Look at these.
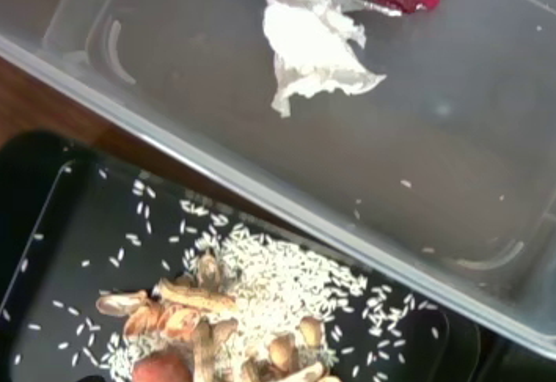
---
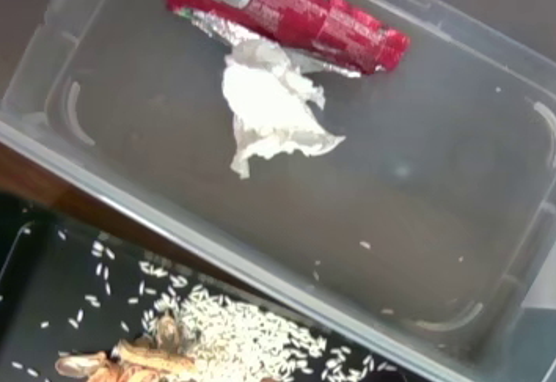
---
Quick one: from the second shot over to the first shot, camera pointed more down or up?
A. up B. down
B.
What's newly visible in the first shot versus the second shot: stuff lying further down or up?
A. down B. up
A.
